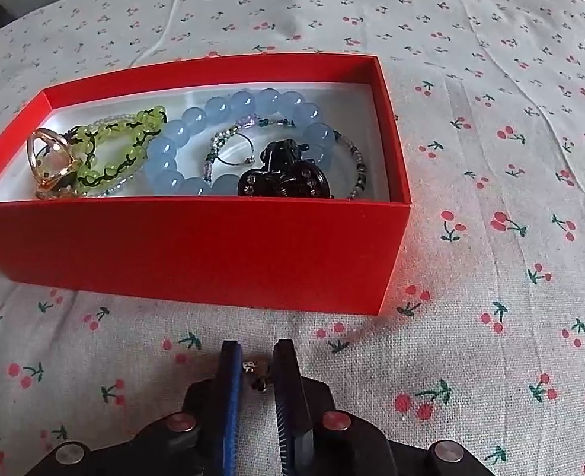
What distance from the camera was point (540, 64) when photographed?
253mm

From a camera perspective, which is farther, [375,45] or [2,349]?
[375,45]

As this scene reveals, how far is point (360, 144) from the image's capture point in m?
0.13

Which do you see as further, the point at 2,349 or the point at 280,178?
the point at 2,349

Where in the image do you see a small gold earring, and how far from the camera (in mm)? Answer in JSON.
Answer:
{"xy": [256, 371], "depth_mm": 117}

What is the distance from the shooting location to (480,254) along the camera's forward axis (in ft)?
0.44

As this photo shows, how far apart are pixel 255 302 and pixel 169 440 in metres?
0.07

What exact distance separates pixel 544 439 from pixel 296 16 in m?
0.33

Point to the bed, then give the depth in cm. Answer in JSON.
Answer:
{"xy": [554, 209], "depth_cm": 14.8}

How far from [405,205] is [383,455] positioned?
5.7 centimetres

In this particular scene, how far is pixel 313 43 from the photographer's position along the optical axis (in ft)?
0.82

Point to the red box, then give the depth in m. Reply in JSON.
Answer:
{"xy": [198, 251], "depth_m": 0.106}

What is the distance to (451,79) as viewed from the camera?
0.21 m

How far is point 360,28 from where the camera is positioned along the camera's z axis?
10.70 inches

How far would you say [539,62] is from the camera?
10.04 inches

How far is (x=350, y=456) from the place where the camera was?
0.218 ft

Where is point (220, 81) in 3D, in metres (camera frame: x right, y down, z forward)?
(-0.032, -0.072, 0.155)

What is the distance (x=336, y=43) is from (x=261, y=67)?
0.14 m

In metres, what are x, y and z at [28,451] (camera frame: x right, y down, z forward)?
(-0.099, 0.081, 0.094)

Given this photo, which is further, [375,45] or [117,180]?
[375,45]
